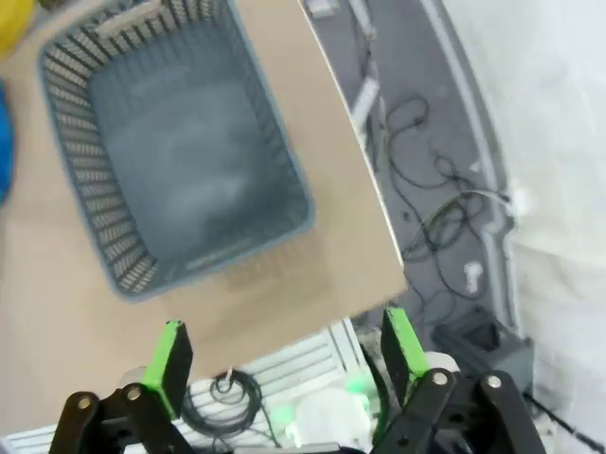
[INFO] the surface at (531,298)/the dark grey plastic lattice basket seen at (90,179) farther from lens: the surface at (531,298)
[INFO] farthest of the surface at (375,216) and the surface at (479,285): the surface at (479,285)
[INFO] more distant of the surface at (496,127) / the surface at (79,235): the surface at (496,127)
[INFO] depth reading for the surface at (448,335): 1.542 metres
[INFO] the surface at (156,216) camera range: 0.422 metres
